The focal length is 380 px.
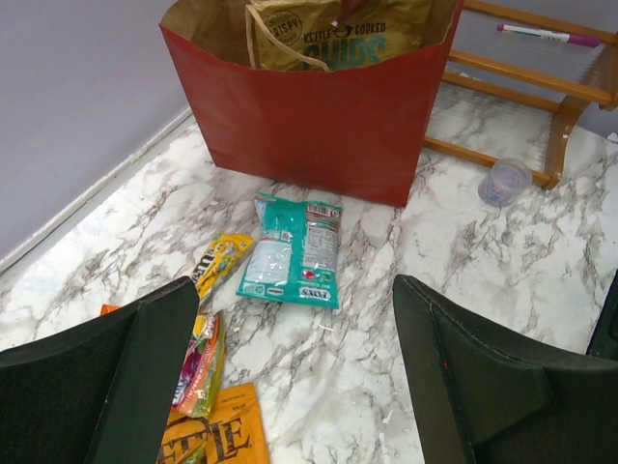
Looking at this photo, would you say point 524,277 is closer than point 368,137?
No

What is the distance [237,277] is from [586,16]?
2.133ft

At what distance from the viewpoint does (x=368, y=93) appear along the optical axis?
385 millimetres

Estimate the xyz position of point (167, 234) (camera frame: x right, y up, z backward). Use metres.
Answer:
(-0.220, 0.004, -0.573)

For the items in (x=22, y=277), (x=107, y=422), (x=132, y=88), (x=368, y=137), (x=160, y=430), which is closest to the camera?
(x=107, y=422)

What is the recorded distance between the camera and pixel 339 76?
0.361 meters

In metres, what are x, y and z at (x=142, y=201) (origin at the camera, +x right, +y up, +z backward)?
(-0.270, 0.056, -0.599)

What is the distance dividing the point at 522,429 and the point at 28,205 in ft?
2.179

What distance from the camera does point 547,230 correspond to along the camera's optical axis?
0.584m

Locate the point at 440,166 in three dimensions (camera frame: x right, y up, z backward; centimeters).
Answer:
(21.6, 11.8, -63.6)

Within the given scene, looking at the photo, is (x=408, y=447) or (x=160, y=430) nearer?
(x=160, y=430)

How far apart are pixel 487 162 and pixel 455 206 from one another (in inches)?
3.71

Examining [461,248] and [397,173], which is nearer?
[397,173]

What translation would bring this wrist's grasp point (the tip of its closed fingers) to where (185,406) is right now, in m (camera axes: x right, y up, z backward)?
(-0.139, -0.176, -0.283)

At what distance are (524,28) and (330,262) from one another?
1.465 ft

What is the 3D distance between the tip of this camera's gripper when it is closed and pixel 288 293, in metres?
0.367

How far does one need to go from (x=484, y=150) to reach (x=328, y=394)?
1.571ft

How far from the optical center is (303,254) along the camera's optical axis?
52.4cm

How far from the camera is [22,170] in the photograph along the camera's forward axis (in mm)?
511

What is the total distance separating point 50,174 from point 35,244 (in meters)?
0.112

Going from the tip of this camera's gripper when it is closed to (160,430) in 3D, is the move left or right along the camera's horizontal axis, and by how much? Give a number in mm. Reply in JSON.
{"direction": "left", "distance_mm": 39}

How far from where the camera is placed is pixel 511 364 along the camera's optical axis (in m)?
0.064

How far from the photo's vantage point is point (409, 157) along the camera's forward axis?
1.607 feet

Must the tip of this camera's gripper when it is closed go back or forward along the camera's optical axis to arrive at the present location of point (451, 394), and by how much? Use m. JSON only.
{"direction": "back", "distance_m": 0.058}

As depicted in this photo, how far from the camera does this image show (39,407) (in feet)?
0.204

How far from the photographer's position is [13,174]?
50.3cm

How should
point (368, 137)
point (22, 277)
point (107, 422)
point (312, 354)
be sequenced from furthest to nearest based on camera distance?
1. point (22, 277)
2. point (312, 354)
3. point (368, 137)
4. point (107, 422)
